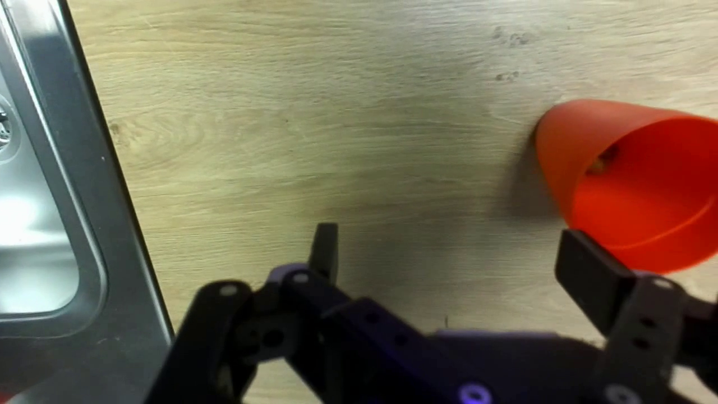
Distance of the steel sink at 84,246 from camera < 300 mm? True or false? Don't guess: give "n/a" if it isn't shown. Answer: False.
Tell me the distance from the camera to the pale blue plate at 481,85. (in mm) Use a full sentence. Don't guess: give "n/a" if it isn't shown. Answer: n/a
